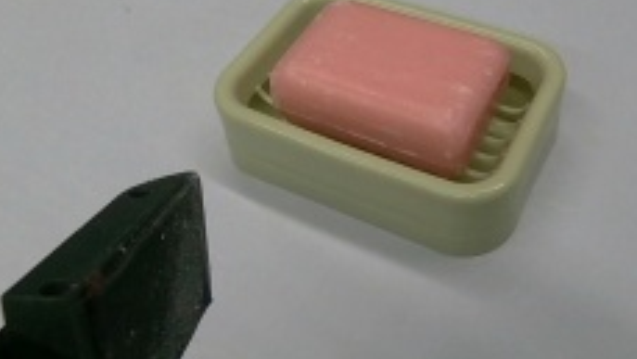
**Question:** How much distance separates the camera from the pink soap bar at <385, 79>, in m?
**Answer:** 0.211 meters.

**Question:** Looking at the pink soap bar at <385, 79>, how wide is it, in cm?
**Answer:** 7.5 centimeters.

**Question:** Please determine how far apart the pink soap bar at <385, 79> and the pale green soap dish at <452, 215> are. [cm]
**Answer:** 5.3 centimeters.

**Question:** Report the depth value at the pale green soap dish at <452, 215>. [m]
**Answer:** 0.202 meters.

